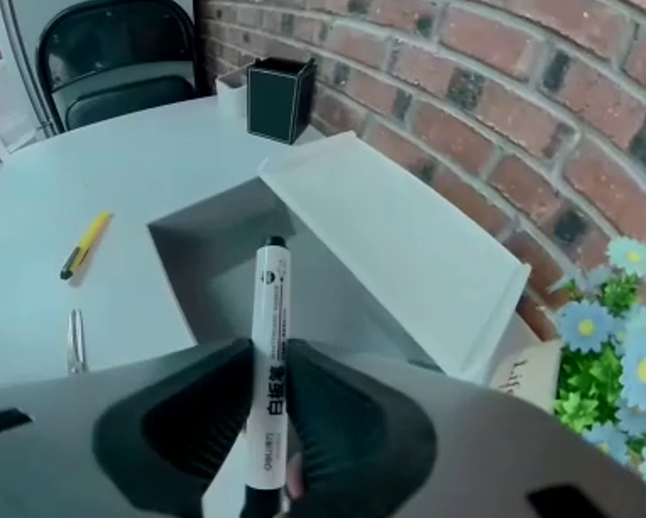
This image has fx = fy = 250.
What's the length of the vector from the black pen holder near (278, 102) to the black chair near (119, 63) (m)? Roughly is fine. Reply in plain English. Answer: 0.52 m
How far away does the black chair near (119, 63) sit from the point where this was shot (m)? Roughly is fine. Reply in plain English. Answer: Close to 0.40 m.
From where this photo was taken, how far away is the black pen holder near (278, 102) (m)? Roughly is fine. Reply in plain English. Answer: Looks like 0.34 m.
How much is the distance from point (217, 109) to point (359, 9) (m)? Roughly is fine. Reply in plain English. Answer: Straight line: 0.33 m.
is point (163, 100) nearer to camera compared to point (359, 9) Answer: No.
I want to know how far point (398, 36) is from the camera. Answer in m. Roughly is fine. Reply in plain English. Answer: Estimated at 0.25 m.
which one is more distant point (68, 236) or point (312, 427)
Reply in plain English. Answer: The more distant is point (68, 236).
